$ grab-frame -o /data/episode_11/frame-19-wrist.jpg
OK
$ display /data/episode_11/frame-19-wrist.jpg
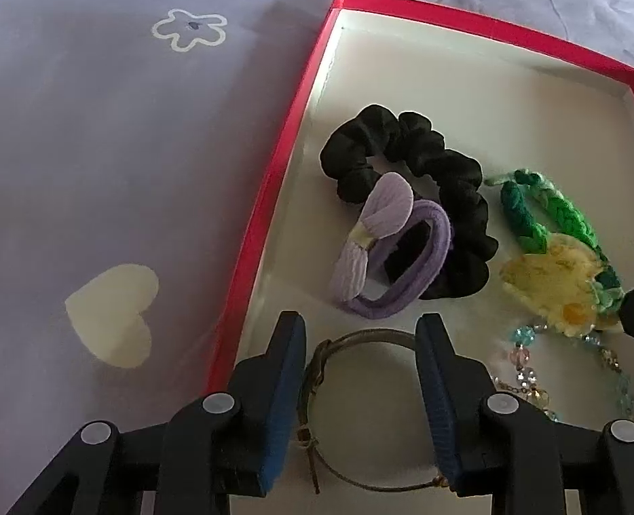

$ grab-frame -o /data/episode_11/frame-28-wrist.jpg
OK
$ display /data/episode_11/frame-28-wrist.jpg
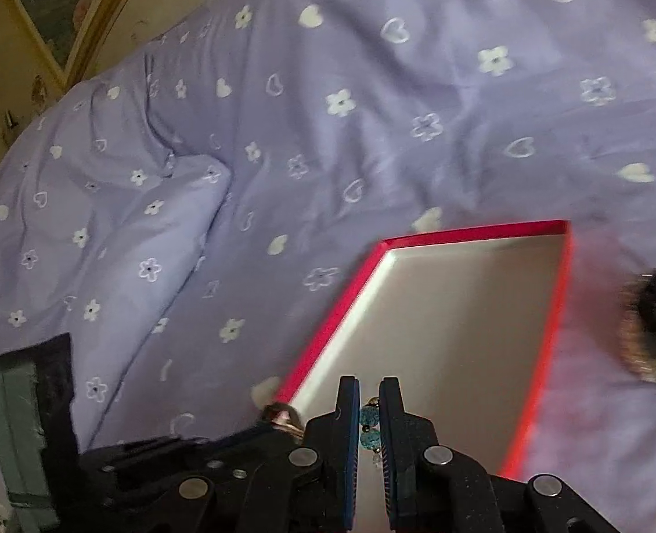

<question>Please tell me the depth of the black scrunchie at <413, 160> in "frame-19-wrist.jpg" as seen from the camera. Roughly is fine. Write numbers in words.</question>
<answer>One hundred sixty-nine millimetres.</answer>
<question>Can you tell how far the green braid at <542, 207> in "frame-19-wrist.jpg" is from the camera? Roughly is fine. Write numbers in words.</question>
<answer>One hundred seventy-three millimetres.</answer>
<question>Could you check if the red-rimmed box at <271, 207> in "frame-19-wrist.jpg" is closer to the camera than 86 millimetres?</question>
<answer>No.</answer>
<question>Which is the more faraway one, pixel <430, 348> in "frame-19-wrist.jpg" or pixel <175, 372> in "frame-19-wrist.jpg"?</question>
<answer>Pixel <175, 372> in "frame-19-wrist.jpg".</answer>
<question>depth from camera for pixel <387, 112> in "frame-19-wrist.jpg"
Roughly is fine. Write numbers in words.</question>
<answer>One hundred seventy-three millimetres.</answer>
